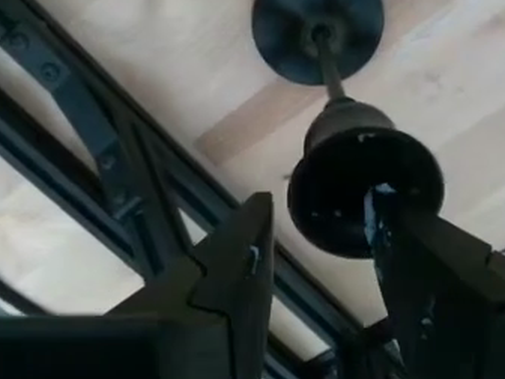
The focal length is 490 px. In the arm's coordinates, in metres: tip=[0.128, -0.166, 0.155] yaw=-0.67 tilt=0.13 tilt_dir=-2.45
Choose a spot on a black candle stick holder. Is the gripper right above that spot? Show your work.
Black candle stick holder: at (316, 12)
Where the gripper would land: (316, 204)
Gap right in the image: about 0.009 m
Gap up in the image: about 0.003 m
Image right, in the arm's axes = (cos(yaw), sin(yaw)) = (cos(-0.67), sin(-0.67)) = (0.784, -0.621)
Image up, in the arm's axes = (-sin(yaw), cos(yaw)) = (0.621, 0.784)
Move = gap right * image right + gap up * image up = 0.009 * (0.784, -0.621) + 0.003 * (0.621, 0.784) = (0.009, -0.003) m
Goal = tip + move = (0.128, -0.166) + (0.009, -0.003) = (0.137, -0.169) m
Distance to move = sqrt(0.009^2 + (-0.003)^2) = 0.009 m
Lined up (within 0.02 m)? 0.009 < 0.02, so yes
